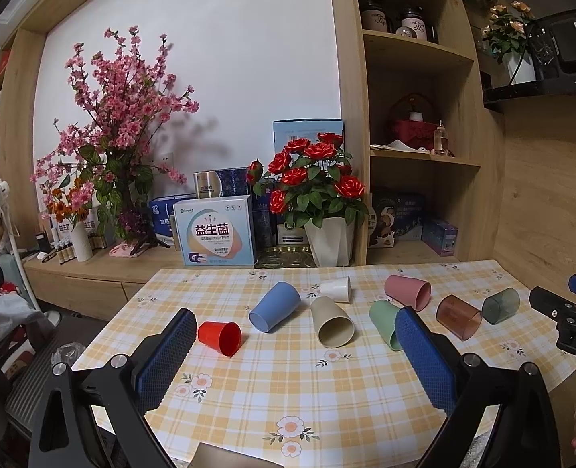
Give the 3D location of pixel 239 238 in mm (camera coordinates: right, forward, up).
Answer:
(-163, 819, -13)

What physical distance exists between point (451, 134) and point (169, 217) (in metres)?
1.222

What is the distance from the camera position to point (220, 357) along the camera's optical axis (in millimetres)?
406

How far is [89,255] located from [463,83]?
1.778m

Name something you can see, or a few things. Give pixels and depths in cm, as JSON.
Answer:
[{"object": "green cup", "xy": [384, 325], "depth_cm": 40.8}, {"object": "red cup", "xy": [221, 337], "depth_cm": 38.9}]

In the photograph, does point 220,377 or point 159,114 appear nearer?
point 220,377

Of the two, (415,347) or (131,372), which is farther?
(415,347)

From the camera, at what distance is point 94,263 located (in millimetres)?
897

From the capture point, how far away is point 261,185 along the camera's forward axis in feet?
2.509

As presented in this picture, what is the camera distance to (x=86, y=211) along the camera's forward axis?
0.908m

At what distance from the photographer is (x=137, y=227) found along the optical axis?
997mm

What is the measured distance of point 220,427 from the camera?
264 millimetres

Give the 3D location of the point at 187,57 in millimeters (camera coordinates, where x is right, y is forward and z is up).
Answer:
(-472, 858, 818)

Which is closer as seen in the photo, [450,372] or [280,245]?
[450,372]

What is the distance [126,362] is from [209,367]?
383 millimetres

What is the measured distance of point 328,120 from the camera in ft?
2.816

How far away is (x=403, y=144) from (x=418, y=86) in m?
0.359

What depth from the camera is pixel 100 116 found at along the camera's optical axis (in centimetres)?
71.9
